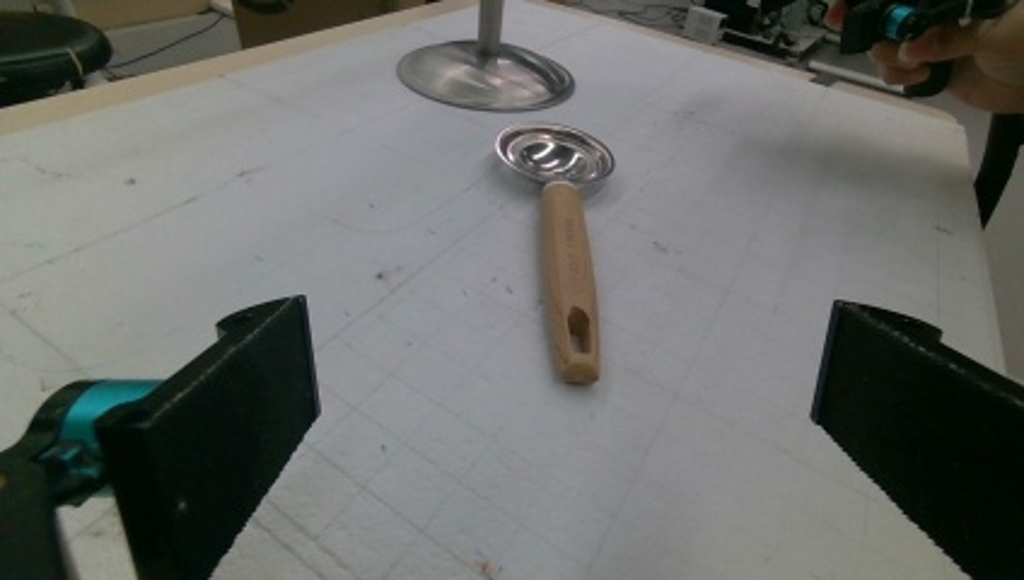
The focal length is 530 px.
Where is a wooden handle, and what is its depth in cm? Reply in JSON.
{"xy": [571, 288], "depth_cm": 22.6}
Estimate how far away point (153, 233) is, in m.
0.25
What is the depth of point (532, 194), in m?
0.31
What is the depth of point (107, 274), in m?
0.22
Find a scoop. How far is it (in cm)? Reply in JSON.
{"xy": [551, 153], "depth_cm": 33.3}
